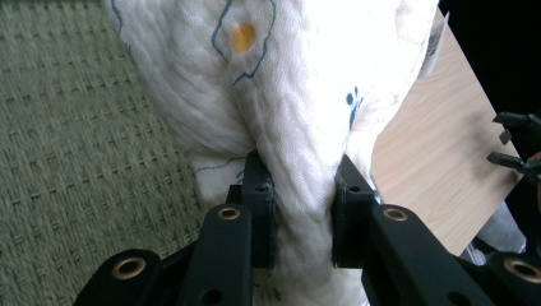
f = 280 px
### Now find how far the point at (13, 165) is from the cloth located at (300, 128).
22.3 centimetres

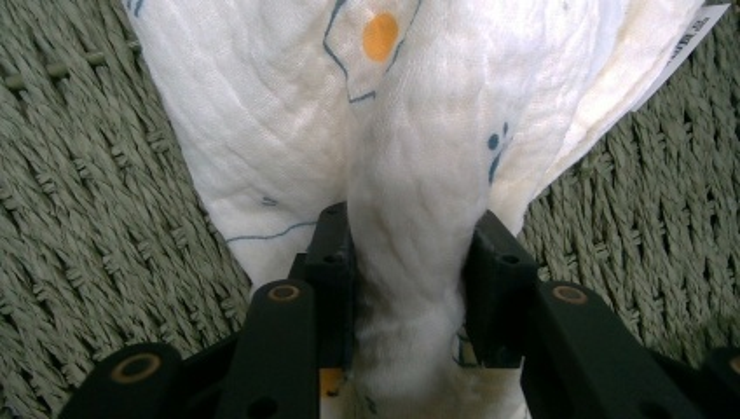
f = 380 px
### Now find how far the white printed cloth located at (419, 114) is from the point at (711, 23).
7.8 centimetres

